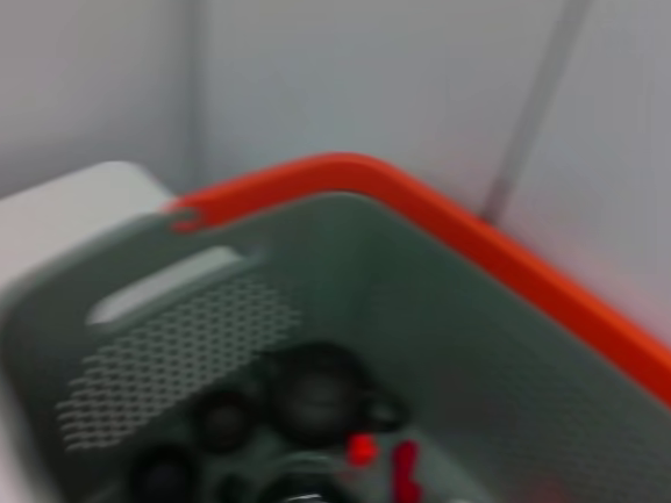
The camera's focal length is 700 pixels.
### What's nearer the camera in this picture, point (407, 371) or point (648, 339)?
point (648, 339)

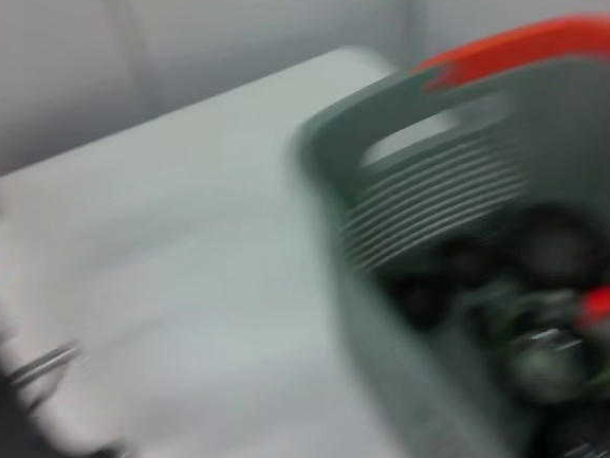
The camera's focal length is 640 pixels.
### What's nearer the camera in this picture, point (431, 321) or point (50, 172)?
point (431, 321)

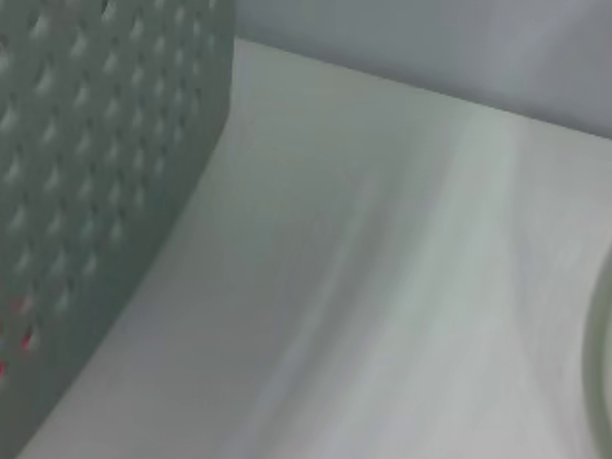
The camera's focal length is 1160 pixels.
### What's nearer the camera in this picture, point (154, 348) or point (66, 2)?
point (66, 2)

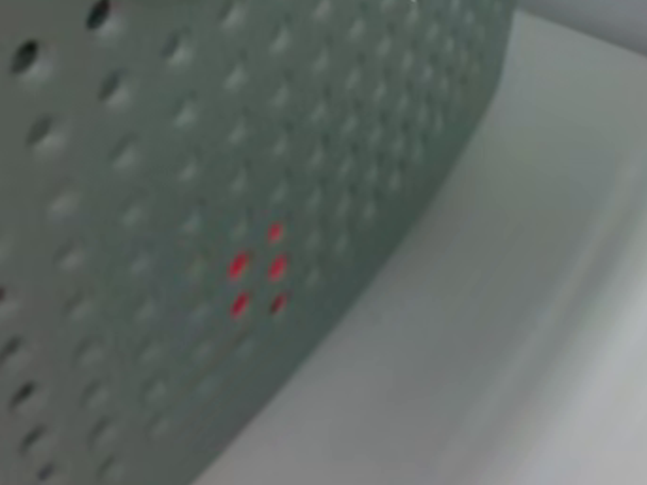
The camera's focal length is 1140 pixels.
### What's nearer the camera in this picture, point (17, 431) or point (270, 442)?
point (17, 431)

